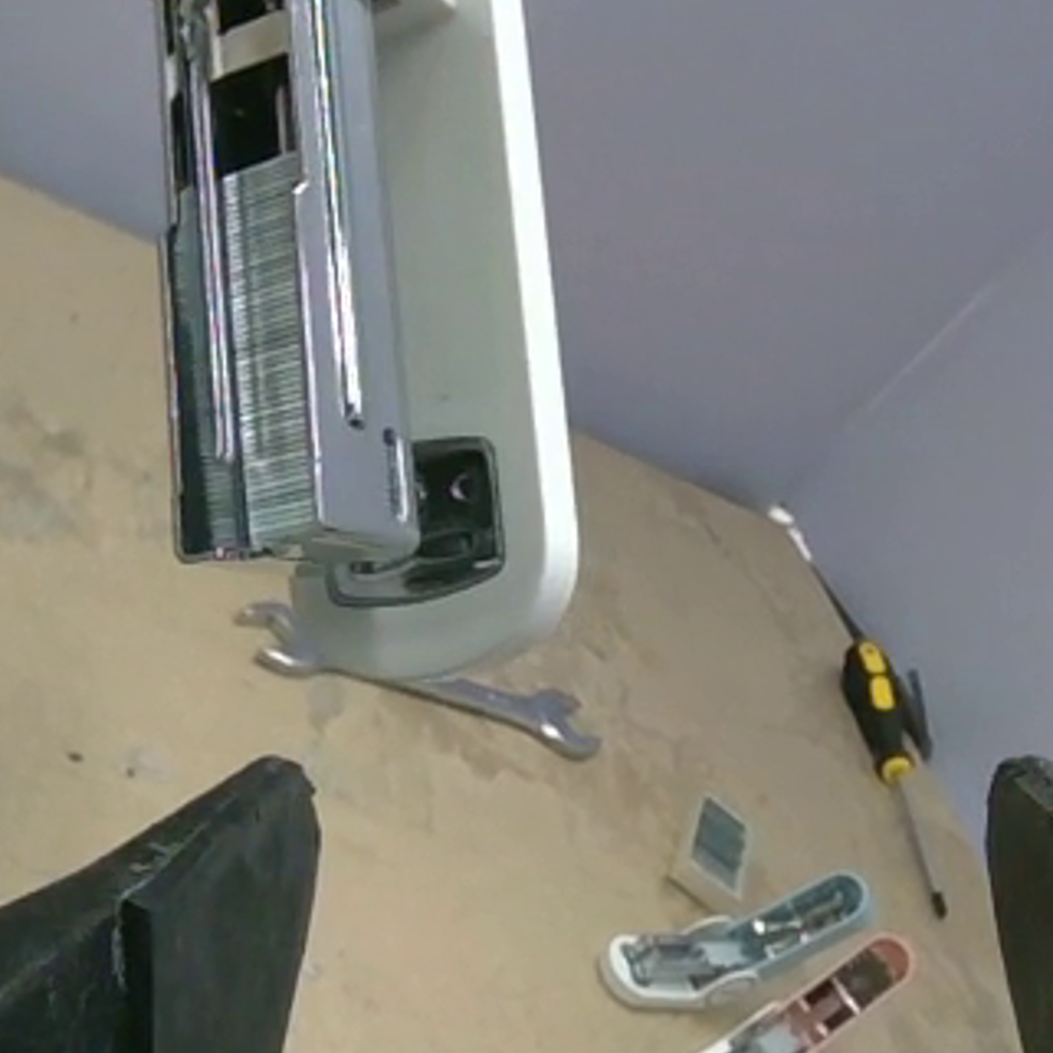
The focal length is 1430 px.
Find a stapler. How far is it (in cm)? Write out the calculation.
Pixel: (365, 359)
Edges: (162, 260), (542, 236)
Size in the image = √((542 - 162)² + (260 - 236)²) = 381 px
Physical size ≈ 3.4 cm
Distance = focal length × physical size / size in the image = 1430 × 3.4 / 381 = 12.8 cm
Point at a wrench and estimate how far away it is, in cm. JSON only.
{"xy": [539, 713], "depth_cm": 62.6}
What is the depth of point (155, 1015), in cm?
10.2
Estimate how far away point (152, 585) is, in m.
0.520
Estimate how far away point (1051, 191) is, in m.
0.928
